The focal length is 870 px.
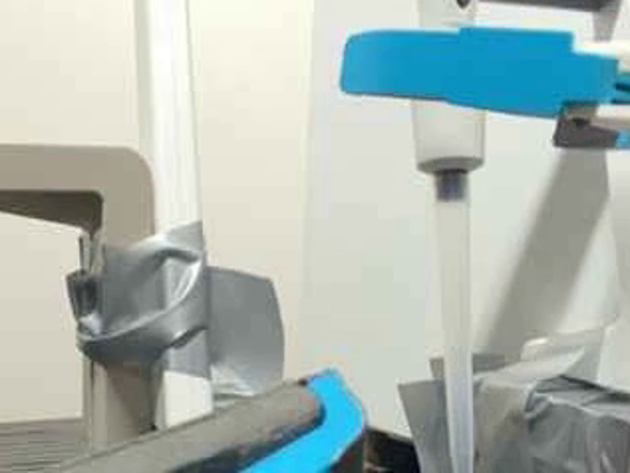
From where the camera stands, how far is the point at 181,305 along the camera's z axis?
1.209 ft

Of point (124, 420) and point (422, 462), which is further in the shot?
point (422, 462)

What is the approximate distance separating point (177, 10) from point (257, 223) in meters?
0.768

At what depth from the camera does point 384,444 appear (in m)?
0.796

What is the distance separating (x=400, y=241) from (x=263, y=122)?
0.482 m

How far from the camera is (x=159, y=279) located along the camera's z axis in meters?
0.371

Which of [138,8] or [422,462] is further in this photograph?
[422,462]

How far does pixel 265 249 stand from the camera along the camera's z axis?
45.79 inches

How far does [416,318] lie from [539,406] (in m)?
0.219

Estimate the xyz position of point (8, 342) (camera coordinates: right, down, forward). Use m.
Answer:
(-0.381, 0.133, 1.051)

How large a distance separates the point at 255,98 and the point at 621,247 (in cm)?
71.3

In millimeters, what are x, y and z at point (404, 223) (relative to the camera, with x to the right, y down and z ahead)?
(73, -10, 722)

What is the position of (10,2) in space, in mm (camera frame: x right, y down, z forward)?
(-357, -275, 1012)

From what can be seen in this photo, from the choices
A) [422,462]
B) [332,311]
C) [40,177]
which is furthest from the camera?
[332,311]

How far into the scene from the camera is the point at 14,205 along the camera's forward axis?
14.57 inches

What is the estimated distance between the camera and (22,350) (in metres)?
1.058

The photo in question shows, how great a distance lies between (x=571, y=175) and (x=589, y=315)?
92 mm

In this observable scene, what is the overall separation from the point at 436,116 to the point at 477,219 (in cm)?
25.0

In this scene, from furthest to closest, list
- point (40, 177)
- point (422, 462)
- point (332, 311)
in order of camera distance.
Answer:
point (332, 311) → point (422, 462) → point (40, 177)

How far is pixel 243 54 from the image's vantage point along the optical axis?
1.144 meters

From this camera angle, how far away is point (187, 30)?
393 mm

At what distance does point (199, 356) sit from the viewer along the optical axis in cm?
37.4
